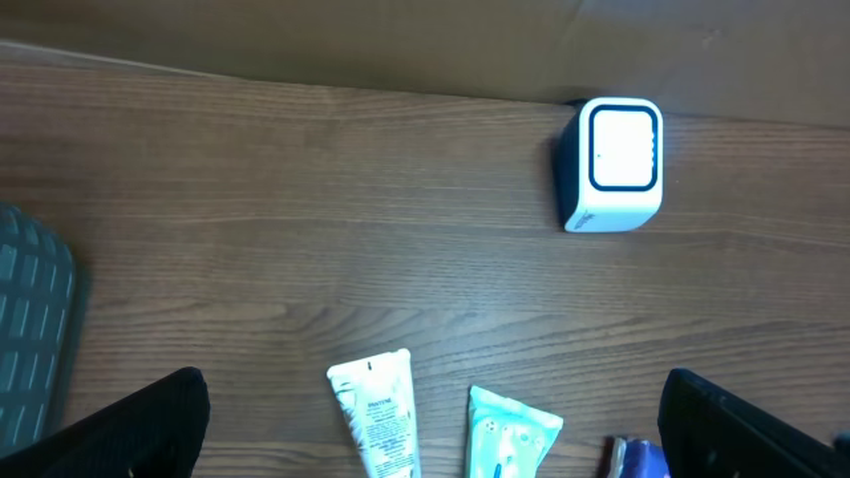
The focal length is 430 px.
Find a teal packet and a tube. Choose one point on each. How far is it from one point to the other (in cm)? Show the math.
Teal packet: at (514, 430), depth ≈ 38.7 cm
Tube: at (369, 380), depth ≈ 38.4 cm
Offset in the image plane ≈ 13.8 cm
Depth offset = 38.7 - 38.4 = 0.3 cm
Straight-line distance = √(offset in the image plane² + depth offset²) = √(13.8² + 0.3²) = 13.8 cm
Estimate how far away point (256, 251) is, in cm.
43.1
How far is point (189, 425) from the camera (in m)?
0.089
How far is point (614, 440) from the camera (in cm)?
41.9
